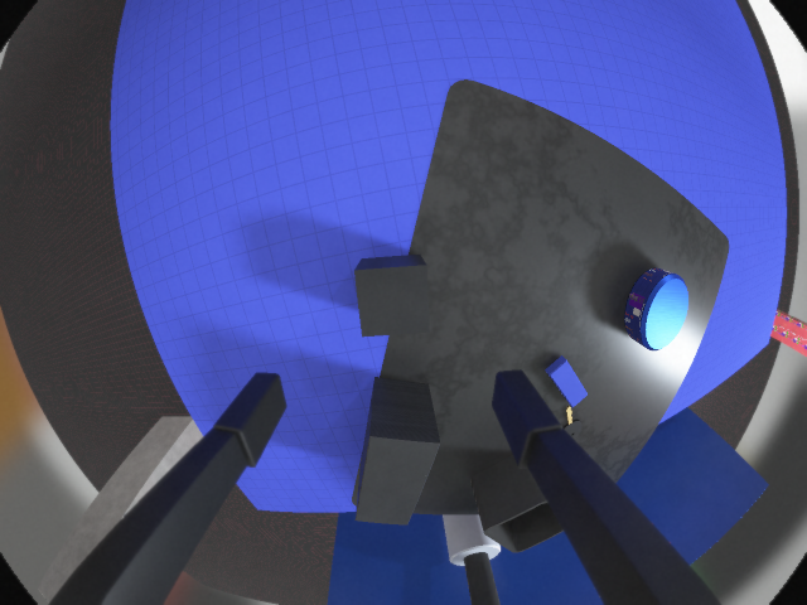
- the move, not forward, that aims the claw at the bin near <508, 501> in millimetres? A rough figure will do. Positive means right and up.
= [118, -219]
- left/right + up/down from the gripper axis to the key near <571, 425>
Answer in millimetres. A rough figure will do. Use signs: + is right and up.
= [206, -167]
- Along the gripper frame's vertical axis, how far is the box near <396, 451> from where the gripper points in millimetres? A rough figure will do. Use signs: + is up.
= -99
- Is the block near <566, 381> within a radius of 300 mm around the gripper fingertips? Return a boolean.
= True
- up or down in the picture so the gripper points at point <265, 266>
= up
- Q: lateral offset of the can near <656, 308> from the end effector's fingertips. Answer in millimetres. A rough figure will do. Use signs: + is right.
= 252
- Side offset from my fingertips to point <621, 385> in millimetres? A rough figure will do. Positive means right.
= 271
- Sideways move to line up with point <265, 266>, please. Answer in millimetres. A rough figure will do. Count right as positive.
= -107
